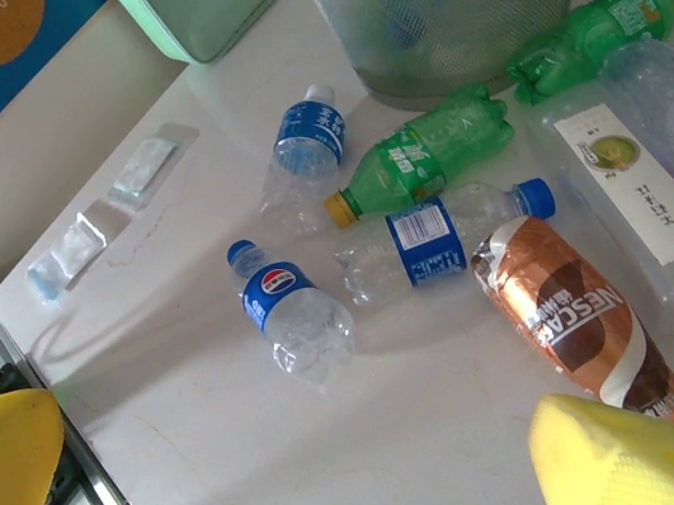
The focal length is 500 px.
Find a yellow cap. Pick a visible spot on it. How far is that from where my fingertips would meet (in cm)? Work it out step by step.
Where the fingertips would meet: pixel (295, 416), depth: about 9.4 cm
Yellow cap: pixel (340, 208), depth: about 41.2 cm
Ahead = object depth - fingertip depth = 41.2 - 9.4 = 31.8 cm
Right of the fingertips: about 4.2 cm
Down from the fingertips: about -5.8 cm
Total distance = sqrt(ahead^2 + right^2 + down^2) = sqrt(31.8^2 + 4.2^2 + (-5.8)^2) = 32.6 cm
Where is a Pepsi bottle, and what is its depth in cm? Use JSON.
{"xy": [291, 316], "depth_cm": 35.2}
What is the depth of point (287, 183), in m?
0.45
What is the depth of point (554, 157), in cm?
34.2
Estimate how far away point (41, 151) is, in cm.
71.4
